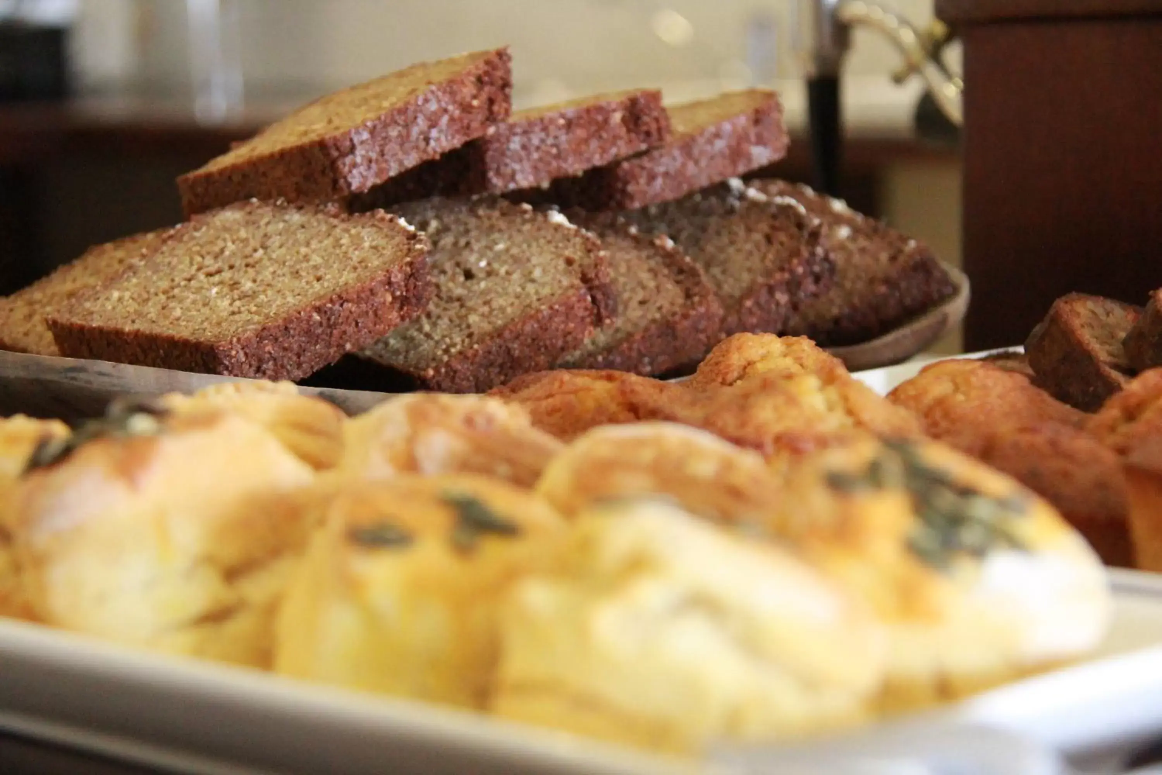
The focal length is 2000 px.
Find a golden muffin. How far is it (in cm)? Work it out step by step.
Position in the image: (682, 638)
Opposite edges: (501, 624), (881, 652)
Size in pixels = √((881 - 501)² + (652 - 624)²) = 381 px
Actual size ≈ 6.0 cm
Depth = focal length × actual size / size in pixels = 2000 × 6.0 / 381 = 31.5 cm
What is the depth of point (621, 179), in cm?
71.6
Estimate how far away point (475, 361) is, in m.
0.61
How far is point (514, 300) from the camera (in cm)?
64.4
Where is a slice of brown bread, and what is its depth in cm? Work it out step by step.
Position in the image: (253, 294)
Opposite edges: (51, 329), (424, 263)
Size in pixels = √((424 - 51)² + (329 - 263)²) = 379 px
Actual size ≈ 11.5 cm
Depth = focal length × actual size / size in pixels = 2000 × 11.5 / 379 = 60.7 cm
